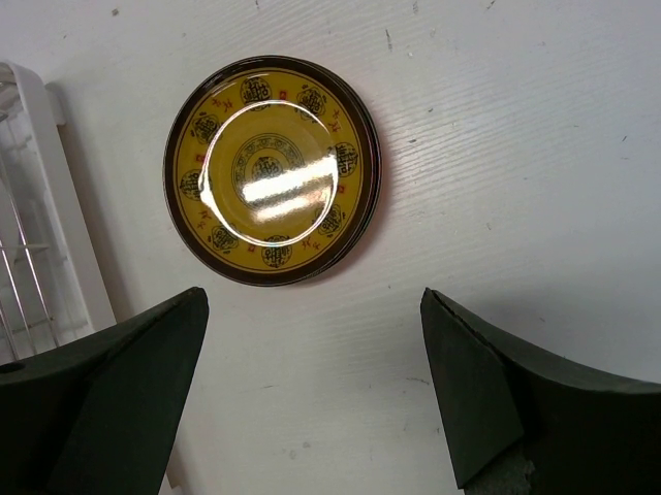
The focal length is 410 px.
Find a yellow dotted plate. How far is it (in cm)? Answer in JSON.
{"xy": [272, 170], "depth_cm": 28.2}
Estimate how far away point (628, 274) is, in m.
0.235
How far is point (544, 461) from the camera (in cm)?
6.8
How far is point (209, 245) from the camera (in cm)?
29.1
